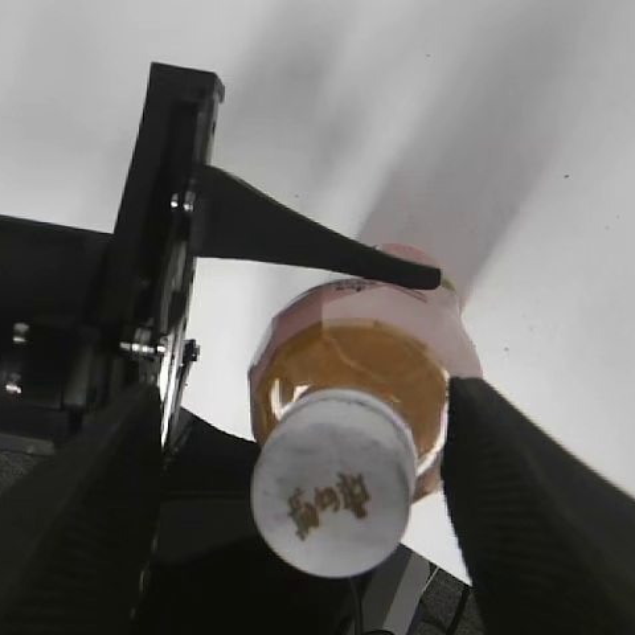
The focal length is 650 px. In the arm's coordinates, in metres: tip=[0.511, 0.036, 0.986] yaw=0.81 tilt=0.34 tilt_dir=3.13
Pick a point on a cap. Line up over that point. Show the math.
Cap: pixel (336, 483)
Going straight down, the gripper lands at: (305, 429)
Error right in the picture ≈ 0.008 m
Error up in the picture ≈ -0.008 m
Picture right, in the arm's axes = (cos(yaw), sin(yaw)) = (cos(0.81), sin(0.81)) = (0.689, 0.724)
Picture up, in the arm's axes = (-sin(yaw), cos(yaw)) = (-0.724, 0.689)
Move = error right × picture right + error up × picture up = 0.008 × (0.689, 0.724) + (-0.008) × (-0.724, 0.689) = (0.011, 0.000) m
Goal = tip + move = (0.511, 0.036) + (0.011, 0.000) = (0.522, 0.036) m
Distance to move = √(0.011² + 0.000²) = 0.011 m
Lined up before the move (within 0.02 m)? 0.011 < 0.02, so yes
